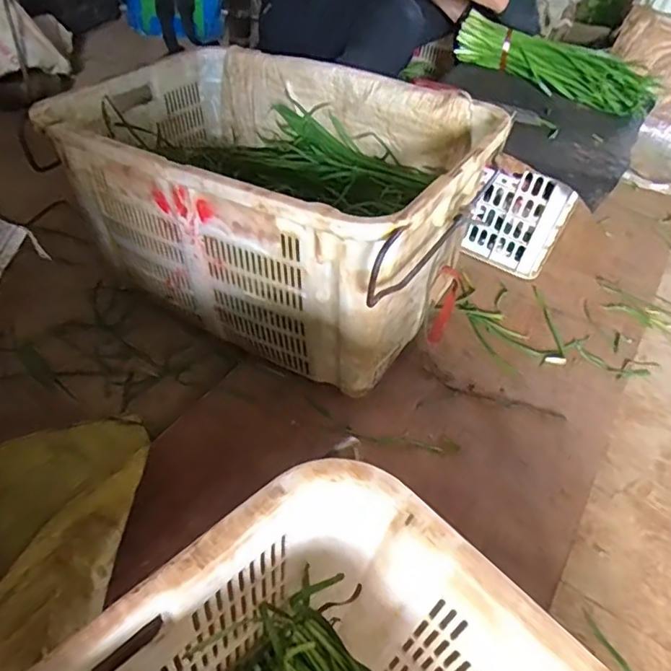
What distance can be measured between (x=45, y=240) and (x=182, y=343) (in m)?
0.339

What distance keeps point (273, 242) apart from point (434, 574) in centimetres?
48.3

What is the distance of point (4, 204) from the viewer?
1.241m

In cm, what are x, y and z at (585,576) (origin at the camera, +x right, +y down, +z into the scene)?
(35.1, 33.8, 77.6)

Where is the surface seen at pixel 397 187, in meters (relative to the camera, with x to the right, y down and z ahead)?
(0.114, -0.273, 1.018)

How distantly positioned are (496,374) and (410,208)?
46.4cm

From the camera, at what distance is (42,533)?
674mm

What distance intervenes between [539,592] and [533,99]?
0.994 metres

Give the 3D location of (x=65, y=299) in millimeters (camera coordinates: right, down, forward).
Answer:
(-574, -76, 1174)

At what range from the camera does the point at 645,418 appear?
3.244 feet

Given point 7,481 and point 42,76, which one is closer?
point 7,481

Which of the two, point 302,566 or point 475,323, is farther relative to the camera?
point 475,323

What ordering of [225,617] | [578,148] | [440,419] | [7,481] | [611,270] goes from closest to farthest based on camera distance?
1. [225,617]
2. [7,481]
3. [440,419]
4. [578,148]
5. [611,270]

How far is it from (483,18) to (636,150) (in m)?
0.774

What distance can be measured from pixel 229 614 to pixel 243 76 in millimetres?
1012

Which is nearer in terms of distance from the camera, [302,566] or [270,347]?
[302,566]

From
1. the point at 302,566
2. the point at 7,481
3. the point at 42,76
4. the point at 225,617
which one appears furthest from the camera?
the point at 42,76

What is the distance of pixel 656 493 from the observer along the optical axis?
2.888 feet

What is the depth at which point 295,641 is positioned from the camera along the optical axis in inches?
21.39

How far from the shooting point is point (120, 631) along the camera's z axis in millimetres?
352

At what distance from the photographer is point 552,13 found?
1806 mm

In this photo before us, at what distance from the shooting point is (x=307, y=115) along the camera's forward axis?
1.084 metres

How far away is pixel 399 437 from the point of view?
35.68 inches
